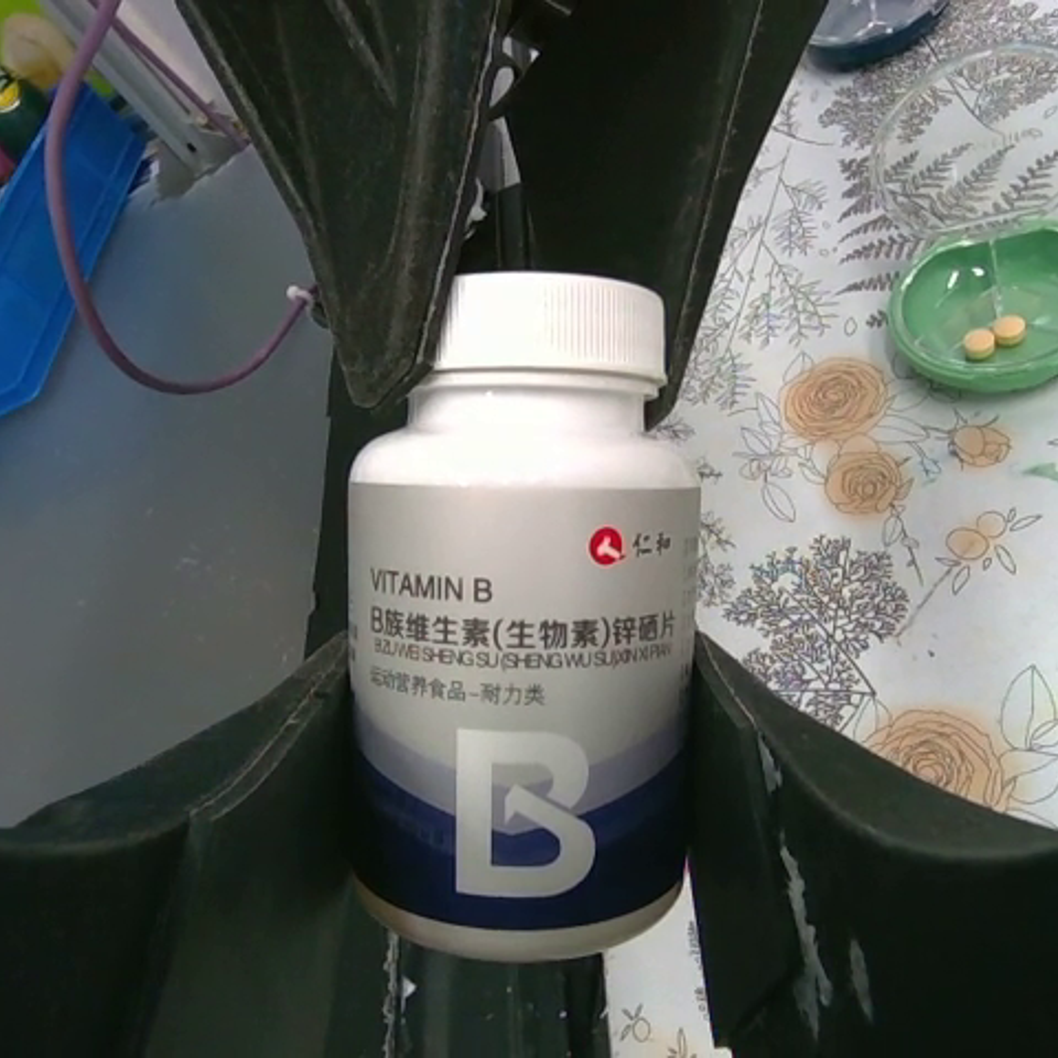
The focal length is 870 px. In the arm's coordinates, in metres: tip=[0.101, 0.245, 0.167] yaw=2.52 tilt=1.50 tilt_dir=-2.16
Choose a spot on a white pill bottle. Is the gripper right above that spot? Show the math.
White pill bottle: pixel (525, 530)
Where the gripper would land: (526, 650)
Gap right in the image ≈ 0.021 m
Gap up in the image ≈ -0.011 m, after correcting for the viewing angle (in raw pixels, the point is above the landing spot)
Image right, in the arm's axes = (cos(yaw), sin(yaw)) = (cos(2.52), sin(2.52)) = (-0.813, 0.582)
Image up, in the arm's axes = (-sin(yaw), cos(yaw)) = (-0.582, -0.813)
Move = gap right × image right + gap up × image up = 0.021 × (-0.813, 0.582) + (-0.011) × (-0.582, -0.813) = (-0.011, 0.021) m
Target = tip + move = (0.101, 0.245) + (-0.011, 0.021) = (0.090, 0.266) m
Length of the move = √((-0.011)² + 0.021²) = 0.024 m
Lined up (within 0.02 m)? 0.024 ≥ 0.02, so no
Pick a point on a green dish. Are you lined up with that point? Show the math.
Green dish: pixel (1050, 274)
Where the gripper would land: (526, 650)
Gap right in the image ≈ 0.140 m
Gap up in the image ≈ 0.184 m
Image right, in the arm's axes = (cos(yaw), sin(yaw)) = (cos(2.52), sin(2.52)) = (-0.813, 0.582)
Image up, in the arm's axes = (-sin(yaw), cos(yaw)) = (-0.582, -0.813)
Move = gap right × image right + gap up × image up = 0.140 × (-0.813, 0.582) + 0.184 × (-0.582, -0.813) = (-0.221, -0.068) m
Target = tip + move = (0.101, 0.245) + (-0.221, -0.068) = (-0.120, 0.177) m
Length of the move = √((-0.221)² + (-0.068)²) = 0.231 m
Lined up (within 0.02 m)? 0.231 ≥ 0.02, so no
